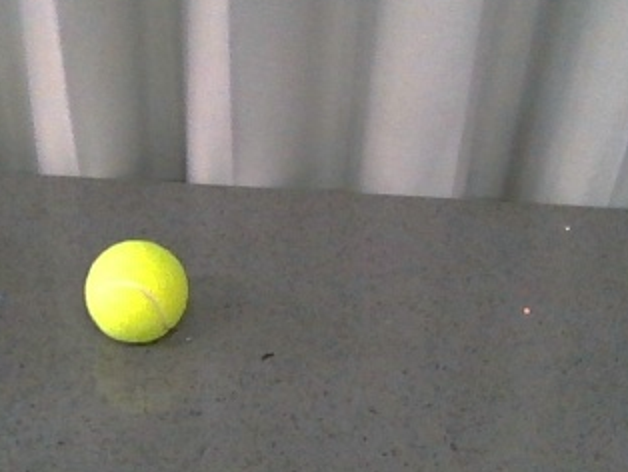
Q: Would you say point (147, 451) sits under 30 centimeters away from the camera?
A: No.
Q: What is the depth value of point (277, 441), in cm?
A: Approximately 46.7 centimeters.
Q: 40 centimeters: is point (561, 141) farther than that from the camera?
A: Yes.
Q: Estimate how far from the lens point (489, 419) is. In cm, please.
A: Approximately 49.5 centimeters.
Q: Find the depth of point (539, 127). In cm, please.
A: Approximately 73.1 centimeters.
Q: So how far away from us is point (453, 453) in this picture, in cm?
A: Approximately 46.9 centimeters.
